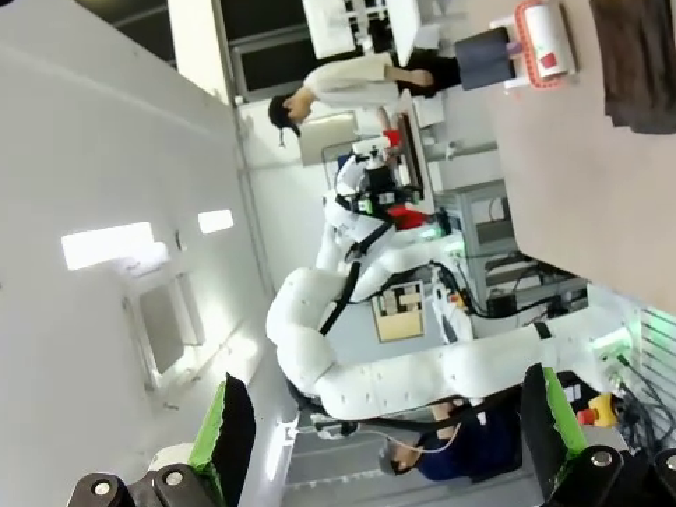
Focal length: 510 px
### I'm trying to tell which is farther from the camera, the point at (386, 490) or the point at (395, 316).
The point at (386, 490), it's more distant.

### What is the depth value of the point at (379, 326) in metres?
Roughly 3.50 m.

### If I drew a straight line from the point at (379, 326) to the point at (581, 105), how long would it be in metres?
It's about 2.93 m.

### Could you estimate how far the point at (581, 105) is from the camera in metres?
The point at (581, 105) sits about 0.67 m away.

